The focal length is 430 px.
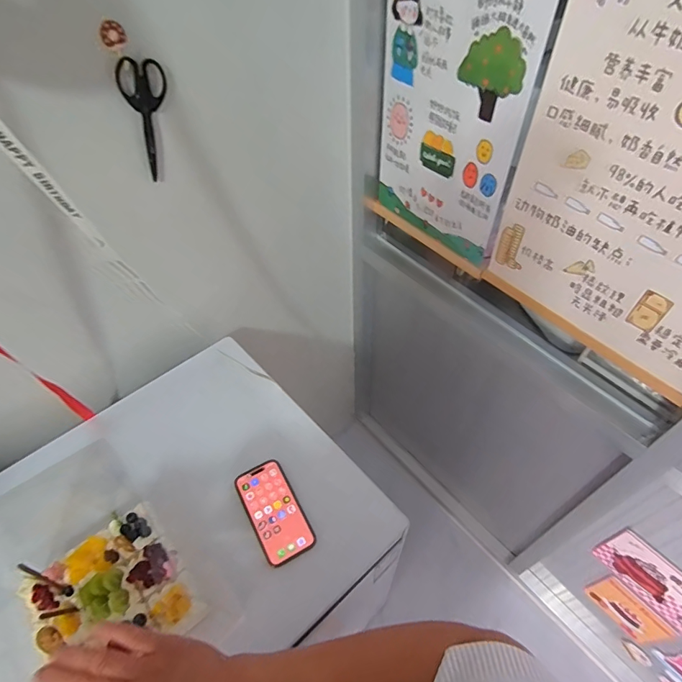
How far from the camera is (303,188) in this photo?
862 millimetres

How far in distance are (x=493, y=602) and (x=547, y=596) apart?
16.1cm

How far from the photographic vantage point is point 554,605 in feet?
3.953

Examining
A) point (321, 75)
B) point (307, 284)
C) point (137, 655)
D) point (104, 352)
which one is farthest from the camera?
point (307, 284)

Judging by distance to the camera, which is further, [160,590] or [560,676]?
[560,676]

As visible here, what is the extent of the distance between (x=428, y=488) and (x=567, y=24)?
1267mm

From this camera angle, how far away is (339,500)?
2.186ft

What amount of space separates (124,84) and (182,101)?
2.99 inches

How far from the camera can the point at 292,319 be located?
42.08 inches

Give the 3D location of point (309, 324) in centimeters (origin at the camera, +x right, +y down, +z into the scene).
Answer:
(-7.7, -3.8, 110.5)

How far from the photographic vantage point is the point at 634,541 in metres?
0.829

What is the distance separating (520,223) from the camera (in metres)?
0.706

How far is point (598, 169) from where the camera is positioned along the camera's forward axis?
576 millimetres

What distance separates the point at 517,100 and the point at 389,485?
3.992 feet

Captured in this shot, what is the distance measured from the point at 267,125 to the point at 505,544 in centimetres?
126.2

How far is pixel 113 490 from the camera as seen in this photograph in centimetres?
66.3

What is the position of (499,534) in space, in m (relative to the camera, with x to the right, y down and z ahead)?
(0.492, 0.598, 1.262)

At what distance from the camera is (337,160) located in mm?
862

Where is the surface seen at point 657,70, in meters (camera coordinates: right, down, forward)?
(0.353, -0.300, 0.482)

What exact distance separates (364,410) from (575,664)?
941 mm

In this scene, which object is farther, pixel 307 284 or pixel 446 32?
pixel 307 284

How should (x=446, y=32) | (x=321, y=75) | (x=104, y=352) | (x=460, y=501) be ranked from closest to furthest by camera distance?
(x=446, y=32) → (x=321, y=75) → (x=104, y=352) → (x=460, y=501)

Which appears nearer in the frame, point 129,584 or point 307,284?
point 129,584
